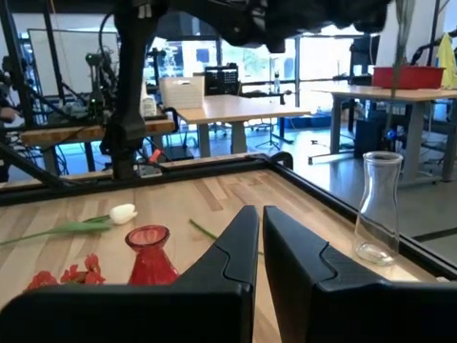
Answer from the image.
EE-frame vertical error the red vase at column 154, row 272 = down 14.3cm
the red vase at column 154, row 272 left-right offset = left 9.0cm
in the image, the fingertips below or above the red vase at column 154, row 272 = above
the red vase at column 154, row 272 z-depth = 29.8cm
